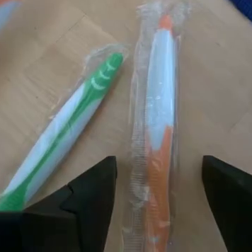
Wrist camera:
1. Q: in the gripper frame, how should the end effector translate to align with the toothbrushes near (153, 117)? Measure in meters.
left: 0.00, up: 0.02
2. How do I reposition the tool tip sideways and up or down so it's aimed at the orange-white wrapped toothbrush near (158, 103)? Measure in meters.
left: 0.00, up: 0.03
